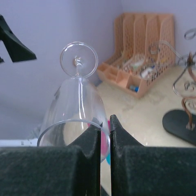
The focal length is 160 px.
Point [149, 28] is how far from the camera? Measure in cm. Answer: Looks like 77.4 centimetres.
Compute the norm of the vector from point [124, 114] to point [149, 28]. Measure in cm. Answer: roughly 44.0 centimetres
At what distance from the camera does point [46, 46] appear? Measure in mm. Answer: Maybe 775 millimetres.
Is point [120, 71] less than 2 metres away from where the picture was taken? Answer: yes
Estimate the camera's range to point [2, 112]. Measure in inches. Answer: Maybe 30.9 inches.
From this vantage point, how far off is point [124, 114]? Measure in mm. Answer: Around 766 millimetres.
